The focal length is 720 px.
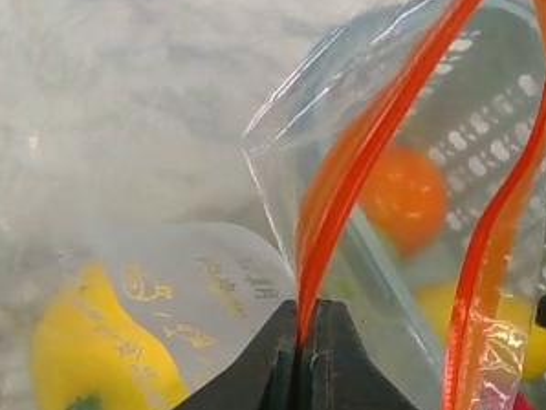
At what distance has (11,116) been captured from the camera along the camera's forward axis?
0.46 metres

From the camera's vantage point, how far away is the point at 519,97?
1.402 feet

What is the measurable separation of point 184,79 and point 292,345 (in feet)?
1.29

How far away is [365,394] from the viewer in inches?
3.63

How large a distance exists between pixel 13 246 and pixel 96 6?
0.18 meters

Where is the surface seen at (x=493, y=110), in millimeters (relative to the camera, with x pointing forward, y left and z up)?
(444, -139, 60)

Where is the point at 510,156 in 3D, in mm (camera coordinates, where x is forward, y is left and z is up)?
(449, -152, 31)

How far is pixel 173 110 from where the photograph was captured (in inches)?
18.67

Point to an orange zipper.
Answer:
[382, 127]

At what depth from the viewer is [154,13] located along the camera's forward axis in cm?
51.3

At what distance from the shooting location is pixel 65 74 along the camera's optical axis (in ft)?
1.56

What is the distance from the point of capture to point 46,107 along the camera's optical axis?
46.6 centimetres

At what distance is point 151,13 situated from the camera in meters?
0.51

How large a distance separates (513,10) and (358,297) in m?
0.20
